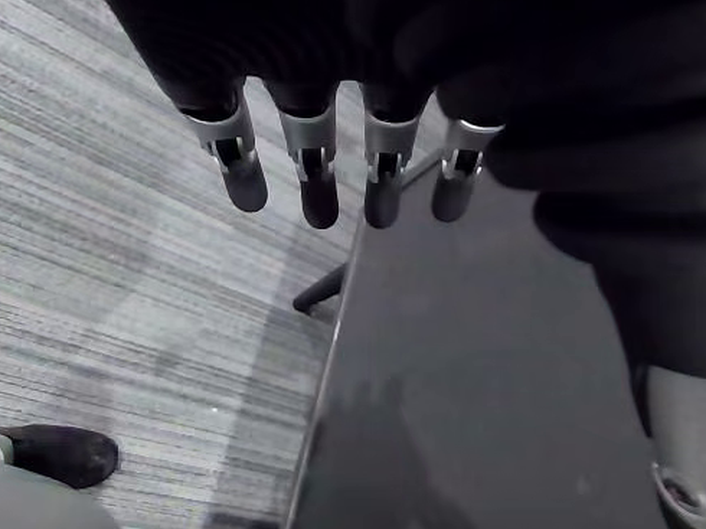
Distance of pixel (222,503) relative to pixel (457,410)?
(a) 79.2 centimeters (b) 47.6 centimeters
(b)
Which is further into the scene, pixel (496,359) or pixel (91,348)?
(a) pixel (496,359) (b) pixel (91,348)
(b)
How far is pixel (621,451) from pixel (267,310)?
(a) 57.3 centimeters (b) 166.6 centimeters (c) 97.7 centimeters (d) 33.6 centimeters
(a)
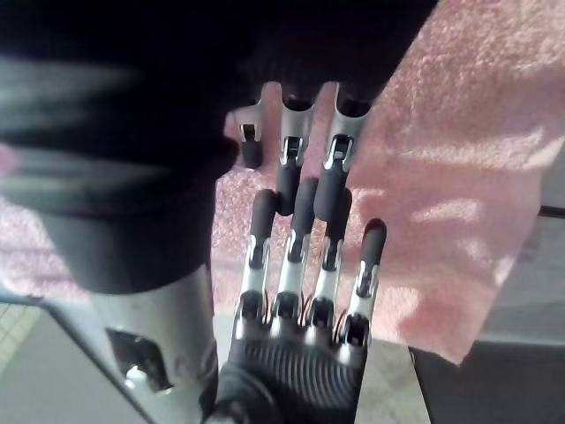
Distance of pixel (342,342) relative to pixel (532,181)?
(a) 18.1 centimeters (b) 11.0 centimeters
(a)
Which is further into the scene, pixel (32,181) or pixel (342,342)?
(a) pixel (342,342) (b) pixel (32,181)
(a)
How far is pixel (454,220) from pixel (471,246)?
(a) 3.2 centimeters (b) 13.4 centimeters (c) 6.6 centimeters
(a)
